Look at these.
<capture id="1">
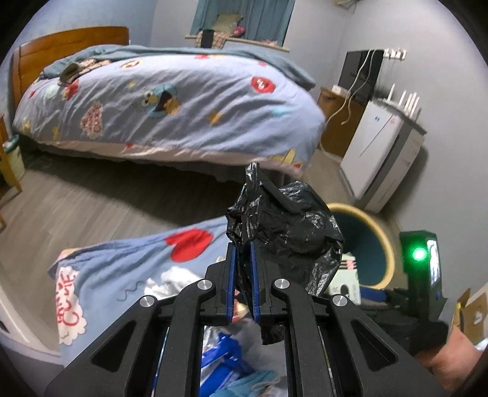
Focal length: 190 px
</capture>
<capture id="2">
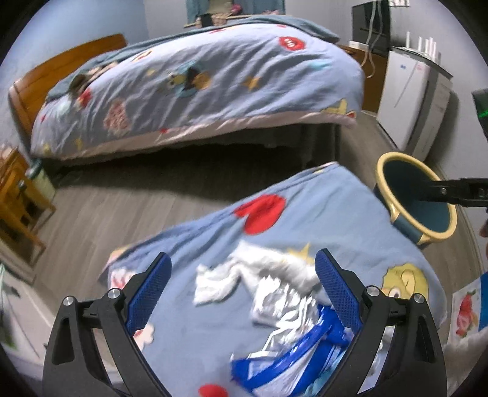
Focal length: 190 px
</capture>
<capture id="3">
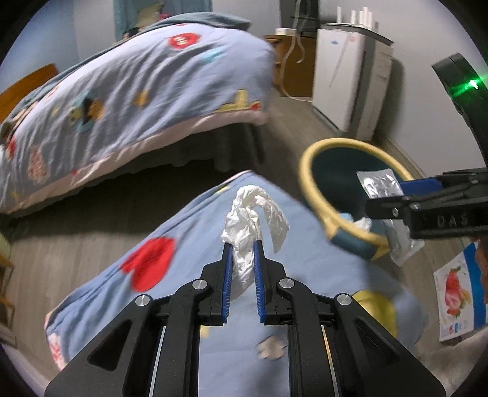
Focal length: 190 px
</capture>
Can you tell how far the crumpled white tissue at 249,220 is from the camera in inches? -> about 4.7 inches
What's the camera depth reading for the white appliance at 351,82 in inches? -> about 23.9 inches
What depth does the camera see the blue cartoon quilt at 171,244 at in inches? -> about 9.5 inches
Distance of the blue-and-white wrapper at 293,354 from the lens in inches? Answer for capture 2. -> about 5.5 inches
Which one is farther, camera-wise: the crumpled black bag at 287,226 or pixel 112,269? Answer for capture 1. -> pixel 112,269
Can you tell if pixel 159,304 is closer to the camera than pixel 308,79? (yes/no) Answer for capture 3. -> yes
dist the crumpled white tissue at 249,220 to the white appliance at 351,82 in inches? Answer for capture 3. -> about 34.1 inches
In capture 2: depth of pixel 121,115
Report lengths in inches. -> about 21.1 inches
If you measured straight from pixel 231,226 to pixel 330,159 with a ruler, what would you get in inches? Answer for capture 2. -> about 17.4 inches
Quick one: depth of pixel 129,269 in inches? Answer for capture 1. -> about 10.4 inches
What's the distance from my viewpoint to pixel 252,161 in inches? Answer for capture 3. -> about 20.5 inches
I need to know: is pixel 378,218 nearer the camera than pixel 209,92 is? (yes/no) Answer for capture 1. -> no
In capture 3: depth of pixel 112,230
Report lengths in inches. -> about 21.1 inches
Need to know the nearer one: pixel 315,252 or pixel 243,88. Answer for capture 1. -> pixel 315,252
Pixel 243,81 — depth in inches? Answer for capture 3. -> about 10.8 inches
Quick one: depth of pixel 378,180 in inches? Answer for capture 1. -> about 31.9 inches
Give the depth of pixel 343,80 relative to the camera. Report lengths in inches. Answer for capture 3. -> about 25.7 inches
